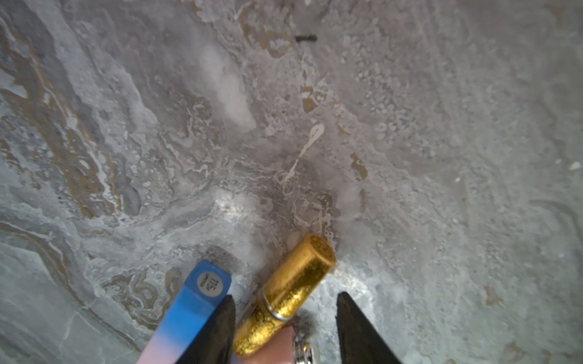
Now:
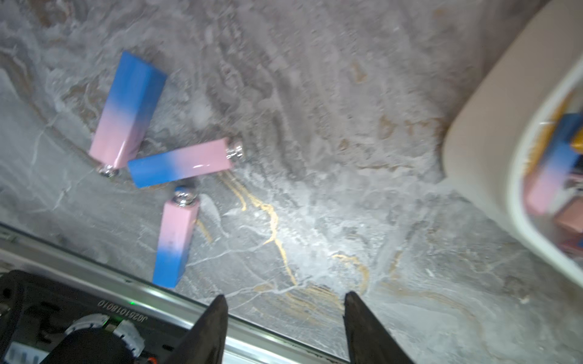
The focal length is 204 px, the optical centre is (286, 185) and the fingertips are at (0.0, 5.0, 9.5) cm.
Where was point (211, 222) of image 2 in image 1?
out of view
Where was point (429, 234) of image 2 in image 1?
out of view
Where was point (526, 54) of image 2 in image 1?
out of view
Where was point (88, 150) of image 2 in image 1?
[128, 334]
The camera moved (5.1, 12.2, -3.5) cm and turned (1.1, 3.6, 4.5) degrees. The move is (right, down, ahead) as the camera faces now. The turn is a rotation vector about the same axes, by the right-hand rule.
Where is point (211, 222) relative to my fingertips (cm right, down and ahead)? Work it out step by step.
Same point in image 1: out of view, so can't triangulate
Depth by eye: about 17.1 cm
Right of the camera: about -6.3 cm
Down from the camera: about 2.9 cm
From the fingertips = (right, down, depth) - fingertips = (-6.3, 2.9, 17.1) - (0.0, 5.0, 9.5) = (-6.3, -2.1, 7.6) cm
Would the fingertips close on that exact spot? no
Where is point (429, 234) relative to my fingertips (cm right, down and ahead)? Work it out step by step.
Same point in image 1: out of view, so can't triangulate
Depth by eye: about 18.0 cm
Right of the camera: about 12.6 cm
Down from the camera: about 4.0 cm
From the fingertips = (right, down, depth) - fingertips = (12.6, 4.0, 18.0) - (0.0, 5.0, 9.5) = (12.6, -1.0, 8.5) cm
Would the fingertips close on that exact spot? no
